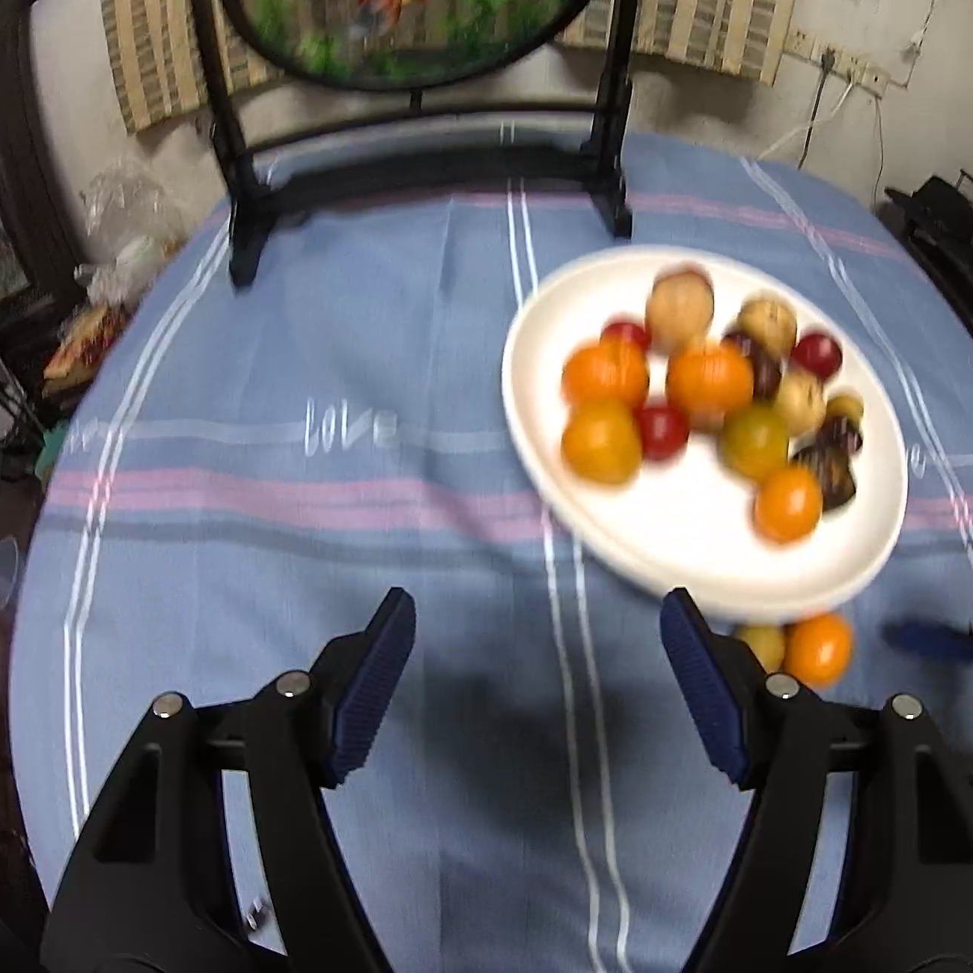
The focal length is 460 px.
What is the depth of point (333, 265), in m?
0.321
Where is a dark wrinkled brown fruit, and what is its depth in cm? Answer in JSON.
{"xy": [825, 461], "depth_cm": 21.5}
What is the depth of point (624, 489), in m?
0.230
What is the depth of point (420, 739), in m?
0.170
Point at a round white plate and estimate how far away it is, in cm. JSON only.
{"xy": [679, 525], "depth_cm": 22.3}
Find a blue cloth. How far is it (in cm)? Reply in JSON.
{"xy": [275, 454], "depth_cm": 23.4}
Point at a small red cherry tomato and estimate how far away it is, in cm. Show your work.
Pixel: (662, 427)
Edge pixels: (658, 401), (670, 458)
Size in the image = √((670 − 658)² + (458 − 401)²) = 58 px
Physical size ≈ 2.9 cm
Distance = focal length × physical size / size in the image = 460 × 2.9 / 58 = 23.0 cm
